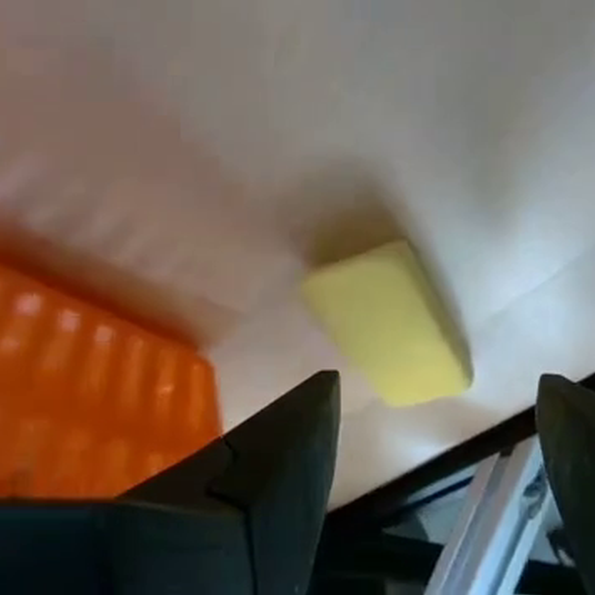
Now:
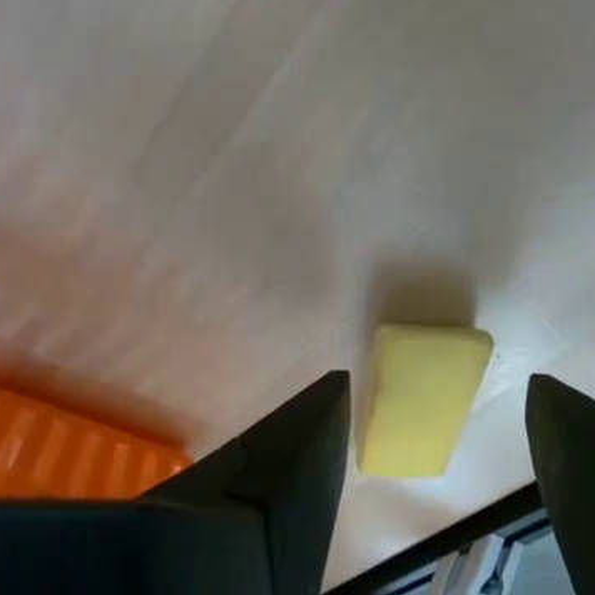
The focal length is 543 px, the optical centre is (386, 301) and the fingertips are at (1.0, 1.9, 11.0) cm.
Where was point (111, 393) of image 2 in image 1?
[122, 276]
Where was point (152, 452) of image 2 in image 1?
[169, 350]
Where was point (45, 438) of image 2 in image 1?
[53, 331]
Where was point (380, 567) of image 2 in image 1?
[413, 472]
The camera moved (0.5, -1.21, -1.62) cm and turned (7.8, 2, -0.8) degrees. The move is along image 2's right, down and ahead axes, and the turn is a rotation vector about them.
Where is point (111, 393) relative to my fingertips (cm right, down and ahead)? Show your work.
Same point in image 1: (122, 276)
Lens distortion: small
With the camera's turn undone = (122, 276) rotated by (-7.8, -2, 0.8) degrees = (97, 346)
Parallax in y = 346 - 393 = -47 px
Pixels from centre = 346 - 301 = 45 px
Depth = (focal length * move down - pixels from centre * move ahead) / parallax = (543 * (-1.21) - 45 * (-1.62)) / (-47) = (-657.03 - (-72.9)) / (-47) = -584.13 / (-47) = 12.4 cm
Right of the camera = (x - centre x) * depth / focal length = (111 - 386) * 12.4 / 543 = -6.3 cm
Down from the camera = (y - centre y) * depth / focal length = (393 - 301) * 12.4 / 543 = 2.1 cm
From the fingertips = (right, down, depth) - fingertips = (-6.3, 2.1, 12.4) - (1.0, 1.9, 11.0) = (-7.3, 0.2, 1.4) cm
If I closed now, would that point be between the fingertips? no
